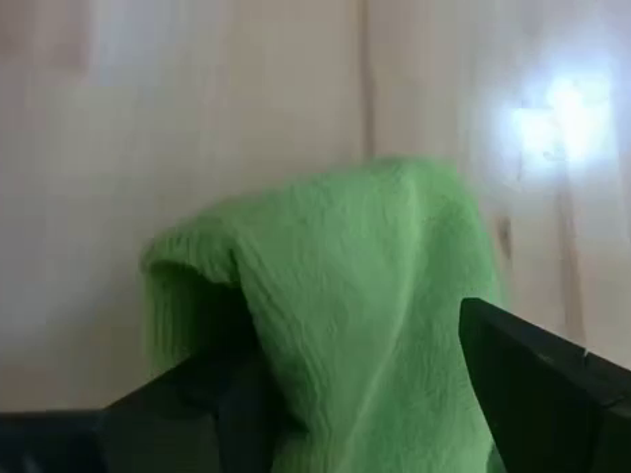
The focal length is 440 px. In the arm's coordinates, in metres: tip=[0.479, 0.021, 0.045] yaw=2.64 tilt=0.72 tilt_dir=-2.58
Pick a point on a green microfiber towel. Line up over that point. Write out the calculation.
Green microfiber towel: pixel (346, 339)
Where the gripper would land: (371, 321)
Offset right in the image ≈ -0.010 m
Offset up in the image ≈ -0.005 m
Image right, in the arm's axes = (cos(yaw), sin(yaw)) = (cos(2.64), sin(2.64)) = (-0.877, 0.481)
Image up, in the arm's axes = (-sin(yaw), cos(yaw)) = (-0.481, -0.877)
Move = offset right × image right + offset up × image up = -0.010 × (-0.877, 0.481) + (-0.005) × (-0.481, -0.877) = (0.011, 0.000) m
Goal = tip + move = (0.479, 0.021) + (0.011, 0.000) = (0.490, 0.021) m
Length of the move = √(0.011² + 0.000²) = 0.011 m
Lined up before moving (within 0.02 m)? 0.011 < 0.02, so yes
